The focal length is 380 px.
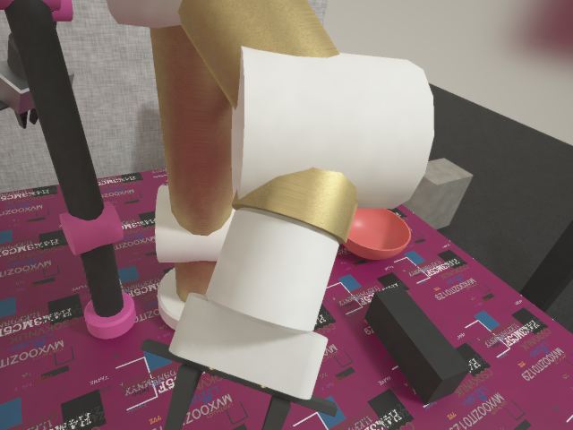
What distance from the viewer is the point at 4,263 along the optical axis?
64.4 centimetres

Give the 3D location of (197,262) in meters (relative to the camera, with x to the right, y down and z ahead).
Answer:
(-0.125, 0.066, 0.526)

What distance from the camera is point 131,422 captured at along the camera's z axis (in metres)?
0.469

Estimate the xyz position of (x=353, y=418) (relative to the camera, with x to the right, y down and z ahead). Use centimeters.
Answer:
(9.1, 27.6, 50.9)

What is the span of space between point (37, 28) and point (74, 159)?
0.132 meters

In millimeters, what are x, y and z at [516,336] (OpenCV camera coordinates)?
(407, 215, 665)

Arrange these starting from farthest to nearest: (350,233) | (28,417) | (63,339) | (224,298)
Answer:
(350,233)
(63,339)
(28,417)
(224,298)

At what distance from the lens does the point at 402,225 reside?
31.84 inches

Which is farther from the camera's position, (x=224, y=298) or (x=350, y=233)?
(x=350, y=233)

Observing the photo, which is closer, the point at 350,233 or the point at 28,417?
the point at 28,417

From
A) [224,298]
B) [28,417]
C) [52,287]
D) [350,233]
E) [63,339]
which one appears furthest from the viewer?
[350,233]

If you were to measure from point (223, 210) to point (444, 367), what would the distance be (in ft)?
1.212

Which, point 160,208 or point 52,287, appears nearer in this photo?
point 160,208

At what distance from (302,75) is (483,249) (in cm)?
252.0

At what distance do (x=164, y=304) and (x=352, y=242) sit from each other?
1.185 ft

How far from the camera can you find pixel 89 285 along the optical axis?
1.678 feet

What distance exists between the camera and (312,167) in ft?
0.731

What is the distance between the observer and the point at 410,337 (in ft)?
1.804

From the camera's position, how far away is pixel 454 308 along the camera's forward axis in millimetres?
700

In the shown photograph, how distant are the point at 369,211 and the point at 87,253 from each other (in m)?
0.581

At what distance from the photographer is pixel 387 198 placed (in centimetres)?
25.3

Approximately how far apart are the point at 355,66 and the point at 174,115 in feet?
0.578

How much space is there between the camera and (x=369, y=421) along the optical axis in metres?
0.509
